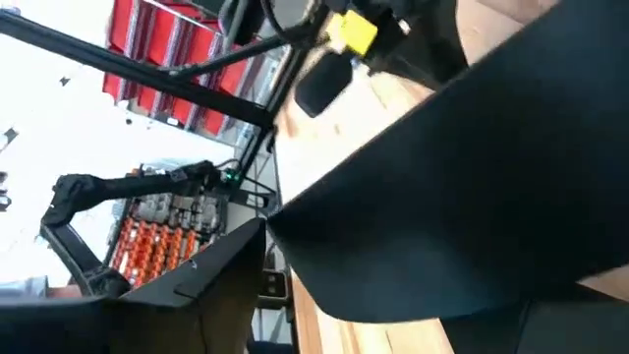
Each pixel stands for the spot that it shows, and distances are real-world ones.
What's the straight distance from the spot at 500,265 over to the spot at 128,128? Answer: 4.39m
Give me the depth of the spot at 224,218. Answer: 3.99m
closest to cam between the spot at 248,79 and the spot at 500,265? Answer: The spot at 500,265
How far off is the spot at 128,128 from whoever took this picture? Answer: 3.80m
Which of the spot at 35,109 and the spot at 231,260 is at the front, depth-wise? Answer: The spot at 231,260
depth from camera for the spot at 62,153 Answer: 3.60m
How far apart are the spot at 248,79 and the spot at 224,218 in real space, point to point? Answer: 1.77m
